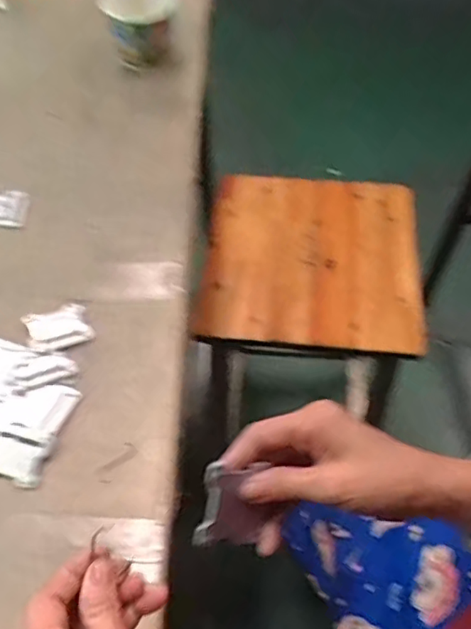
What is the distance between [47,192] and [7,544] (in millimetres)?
374

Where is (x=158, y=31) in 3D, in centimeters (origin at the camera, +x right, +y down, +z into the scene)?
(-9.7, -35.9, 72.2)

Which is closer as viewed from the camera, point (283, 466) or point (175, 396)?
point (283, 466)

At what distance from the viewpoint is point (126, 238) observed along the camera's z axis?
59.7 cm

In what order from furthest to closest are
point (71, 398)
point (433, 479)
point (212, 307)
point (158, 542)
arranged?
point (212, 307) > point (71, 398) > point (158, 542) > point (433, 479)

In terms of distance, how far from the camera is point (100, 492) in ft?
1.495

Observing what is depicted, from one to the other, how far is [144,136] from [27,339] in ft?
0.938

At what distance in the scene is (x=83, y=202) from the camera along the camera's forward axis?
2.067 feet

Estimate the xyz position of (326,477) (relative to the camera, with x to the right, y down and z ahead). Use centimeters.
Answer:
(5.3, 9.4, 32.8)

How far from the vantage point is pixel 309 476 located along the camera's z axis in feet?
1.093

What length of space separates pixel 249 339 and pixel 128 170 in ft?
0.821

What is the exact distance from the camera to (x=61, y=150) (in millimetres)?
658

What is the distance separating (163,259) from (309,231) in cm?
29.7

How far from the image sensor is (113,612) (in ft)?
0.944

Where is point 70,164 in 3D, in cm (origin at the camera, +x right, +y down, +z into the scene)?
(-18.8, -17.1, 65.0)

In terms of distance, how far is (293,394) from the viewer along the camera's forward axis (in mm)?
1254

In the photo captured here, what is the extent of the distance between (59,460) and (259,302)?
35.2 cm

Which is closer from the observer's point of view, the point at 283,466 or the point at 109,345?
the point at 283,466

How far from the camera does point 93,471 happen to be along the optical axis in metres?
0.465

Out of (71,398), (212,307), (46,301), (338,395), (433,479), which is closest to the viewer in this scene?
(433,479)

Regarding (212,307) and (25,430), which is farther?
(212,307)

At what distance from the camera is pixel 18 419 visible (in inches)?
18.94

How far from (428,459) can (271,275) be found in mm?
456
